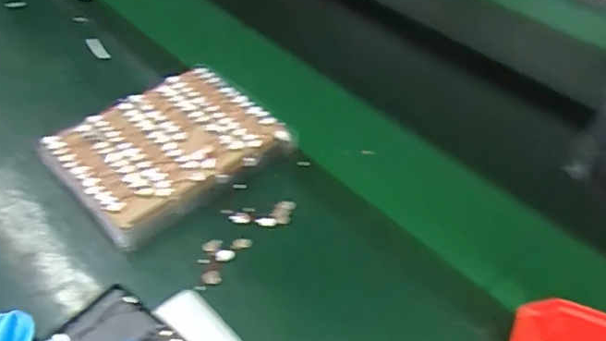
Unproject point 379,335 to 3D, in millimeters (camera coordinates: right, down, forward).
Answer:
(74, 161, 539)

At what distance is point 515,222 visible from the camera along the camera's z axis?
0.75 meters

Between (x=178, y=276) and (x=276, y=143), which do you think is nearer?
(x=178, y=276)

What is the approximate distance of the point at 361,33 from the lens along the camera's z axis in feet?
3.48

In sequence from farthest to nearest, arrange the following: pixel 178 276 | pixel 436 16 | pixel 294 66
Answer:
1. pixel 436 16
2. pixel 294 66
3. pixel 178 276

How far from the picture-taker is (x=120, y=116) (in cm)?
60.0

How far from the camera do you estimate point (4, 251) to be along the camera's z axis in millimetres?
513

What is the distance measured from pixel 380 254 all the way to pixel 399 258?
0.066 ft

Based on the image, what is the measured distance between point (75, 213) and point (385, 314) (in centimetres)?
31.4

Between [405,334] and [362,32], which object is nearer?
[405,334]

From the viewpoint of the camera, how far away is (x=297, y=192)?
0.56 metres

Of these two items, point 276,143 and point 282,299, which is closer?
point 282,299

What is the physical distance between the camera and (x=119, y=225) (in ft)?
1.65

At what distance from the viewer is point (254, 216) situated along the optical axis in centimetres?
54.4

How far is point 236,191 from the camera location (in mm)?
547

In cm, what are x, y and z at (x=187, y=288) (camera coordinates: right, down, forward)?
(-9.9, 10.2, 47.5)

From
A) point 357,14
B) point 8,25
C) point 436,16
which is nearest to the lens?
point 8,25

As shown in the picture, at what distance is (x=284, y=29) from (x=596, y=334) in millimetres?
811

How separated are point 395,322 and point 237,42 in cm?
52.6

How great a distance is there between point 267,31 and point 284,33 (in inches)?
1.65

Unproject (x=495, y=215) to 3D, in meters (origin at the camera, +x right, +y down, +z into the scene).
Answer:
(0.259, 0.061, 0.756)

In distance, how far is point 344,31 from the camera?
1067mm

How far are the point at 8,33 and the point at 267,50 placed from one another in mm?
379
